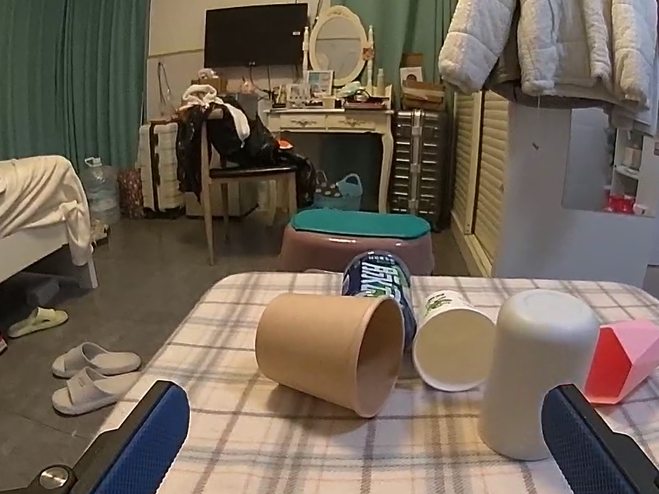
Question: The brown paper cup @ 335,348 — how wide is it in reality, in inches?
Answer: Around 3 in across.

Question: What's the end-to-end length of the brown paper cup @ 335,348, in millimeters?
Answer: I'd put the brown paper cup @ 335,348 at 116 mm.

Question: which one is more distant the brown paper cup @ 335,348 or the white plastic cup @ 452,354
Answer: The more distant is the white plastic cup.

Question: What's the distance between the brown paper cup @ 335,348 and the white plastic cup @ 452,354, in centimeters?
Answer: The distance is about 11 cm.

